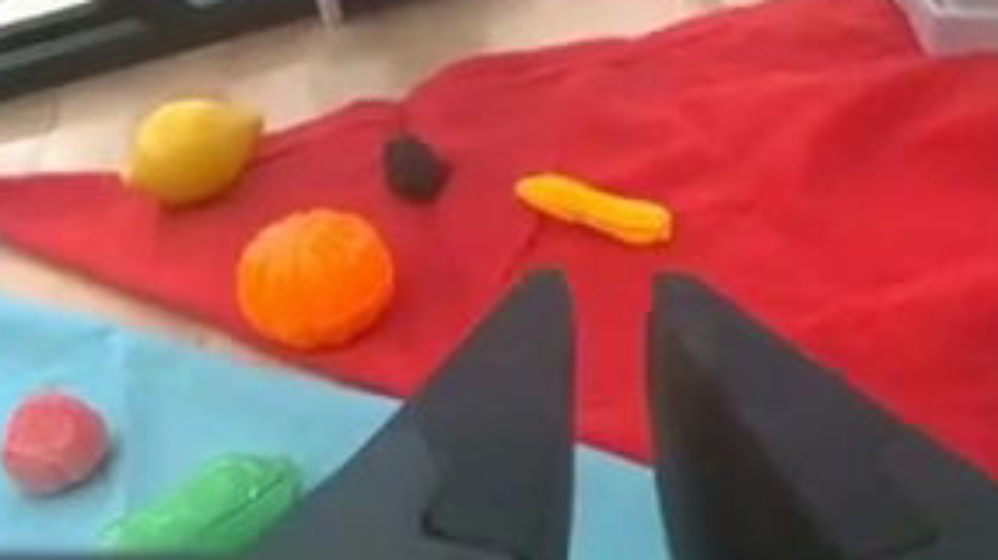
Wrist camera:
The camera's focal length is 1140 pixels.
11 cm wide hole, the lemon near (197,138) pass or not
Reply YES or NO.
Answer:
YES.
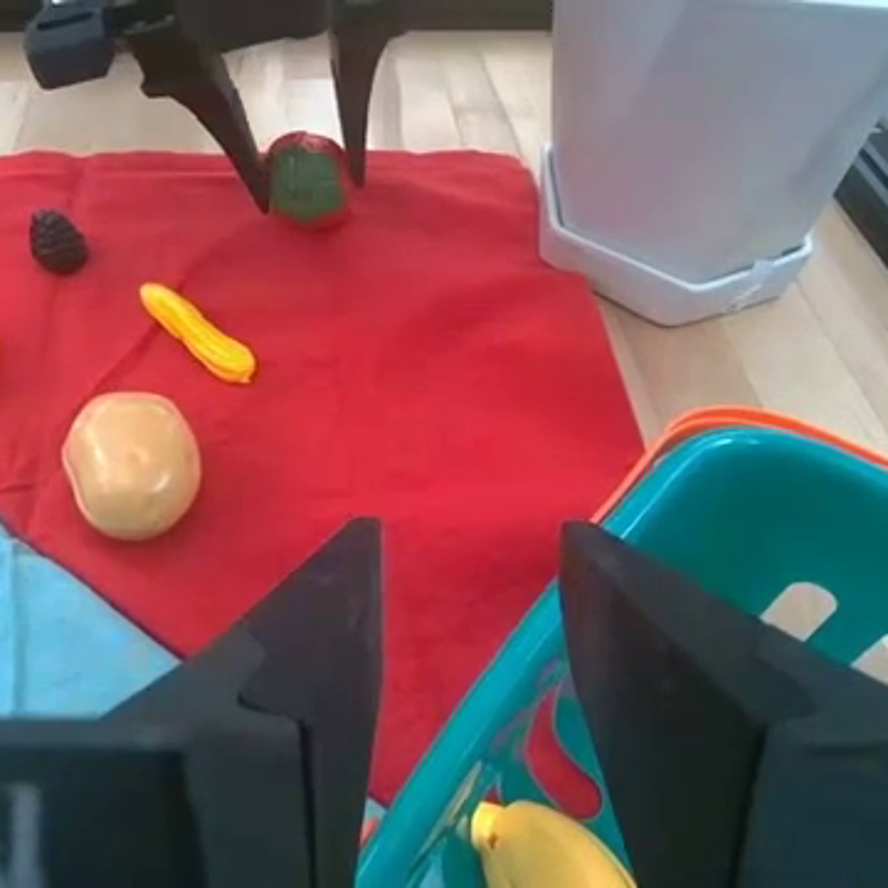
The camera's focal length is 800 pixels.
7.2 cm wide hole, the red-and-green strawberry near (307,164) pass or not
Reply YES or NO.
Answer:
YES.
